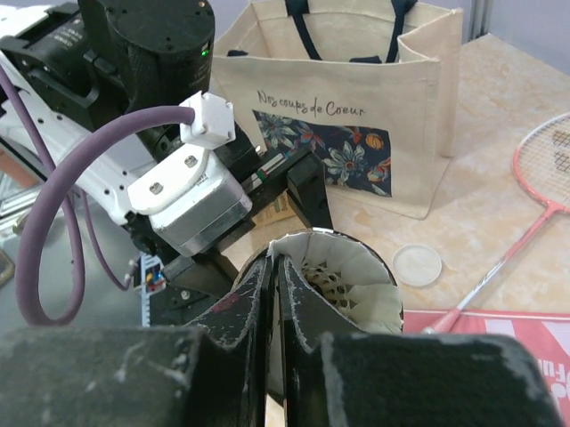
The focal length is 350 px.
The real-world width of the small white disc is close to 2.6 in.
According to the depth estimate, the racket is 21.0 in from the camera.
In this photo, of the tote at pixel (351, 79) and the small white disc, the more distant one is the small white disc.
